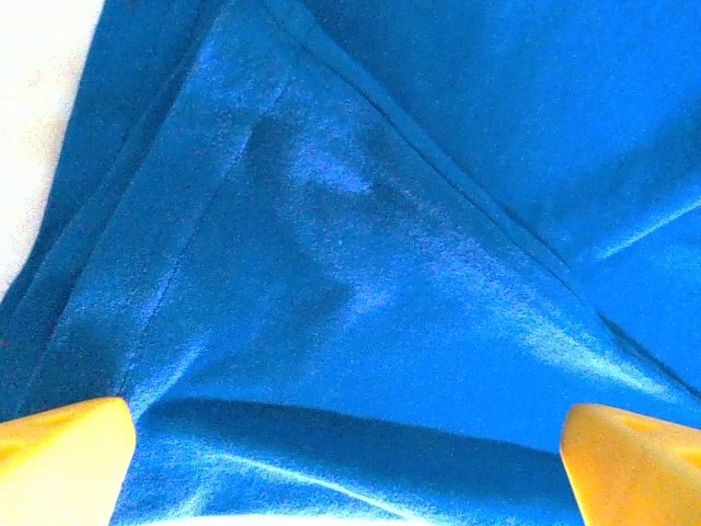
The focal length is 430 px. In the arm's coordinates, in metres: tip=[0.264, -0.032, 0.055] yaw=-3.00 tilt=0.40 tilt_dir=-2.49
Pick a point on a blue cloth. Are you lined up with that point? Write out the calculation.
Blue cloth: at (356, 236)
Where the gripper would land: (301, 347)
Gap right in the image ≈ 0.017 m
Gap up in the image ≈ 0.033 m
Image right, in the arm's axes = (cos(yaw), sin(yaw)) = (cos(-3.00), sin(-3.00)) = (-0.990, -0.141)
Image up, in the arm's axes = (-sin(yaw), cos(yaw)) = (0.141, -0.990)
Move = gap right × image right + gap up × image up = 0.017 × (-0.990, -0.141) + 0.033 × (0.141, -0.990) = (-0.012, -0.035) m
Target = tip + move = (0.264, -0.032) + (-0.012, -0.035) = (0.252, -0.067) m
Length of the move = √((-0.012)² + (-0.035)²) = 0.037 m
Lined up (within 0.02 m)? 0.037 ≥ 0.02, so no
